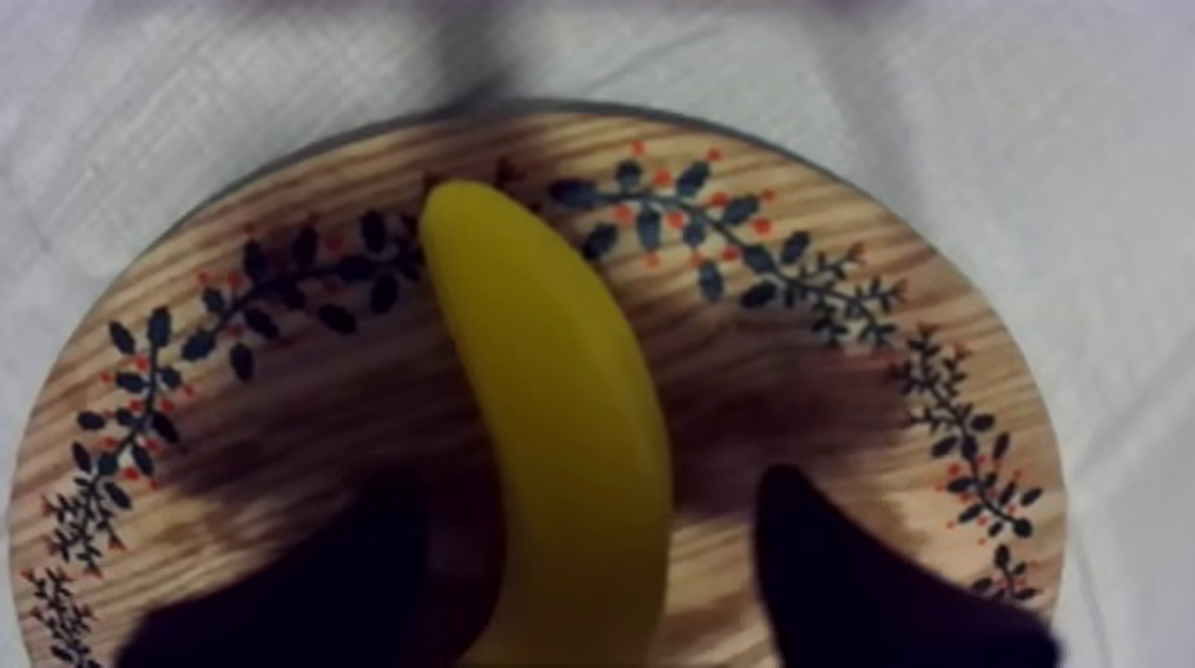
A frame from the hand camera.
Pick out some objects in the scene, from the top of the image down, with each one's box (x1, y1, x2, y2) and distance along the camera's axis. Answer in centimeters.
round wooden plate: [9, 107, 1065, 666]; 12.1 cm
yellow banana: [420, 181, 670, 666]; 10.1 cm

